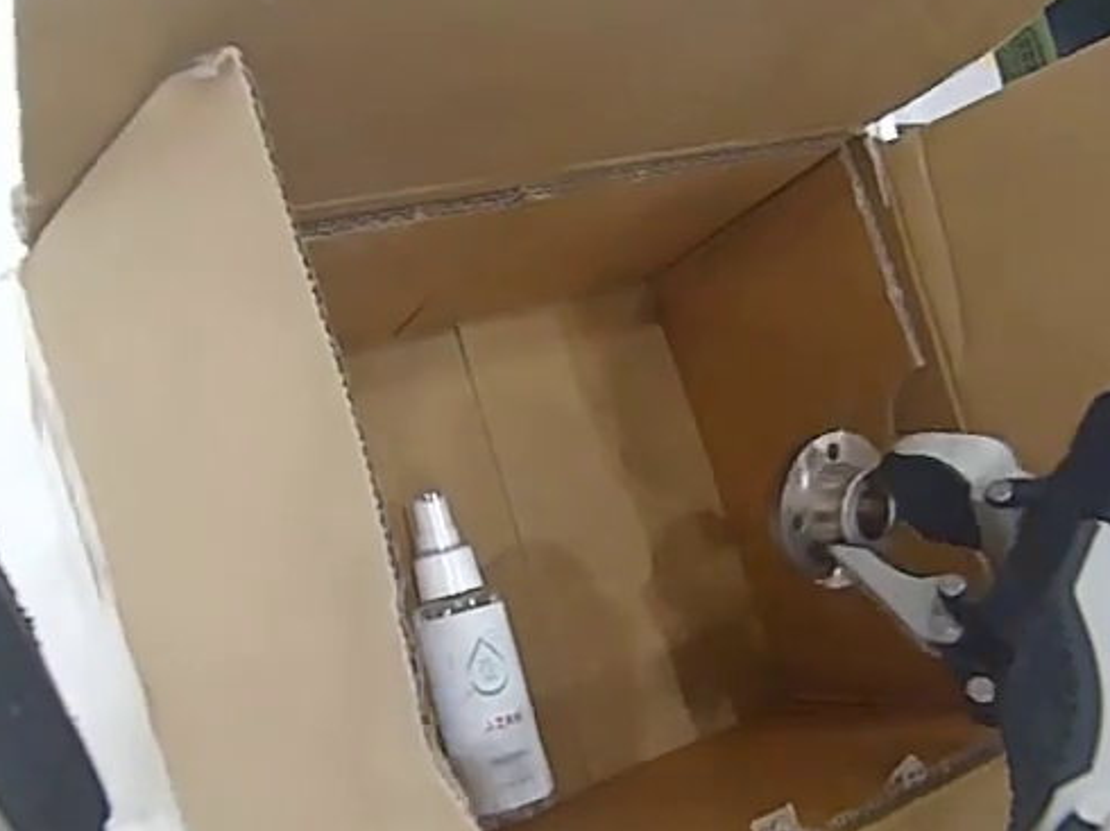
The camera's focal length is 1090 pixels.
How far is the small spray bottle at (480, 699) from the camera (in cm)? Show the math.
Real size ≈ 14.1 cm
Edge pixels: (423, 492), (514, 819)
Size in the image = √((514 - 423)² + (819 - 492)²) = 339 px
Depth = focal length × real size / size in the image = 1090 × 14.1 / 339 = 45.3 cm
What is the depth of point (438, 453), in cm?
49.4
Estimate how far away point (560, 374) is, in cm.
52.8
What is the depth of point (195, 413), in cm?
22.8
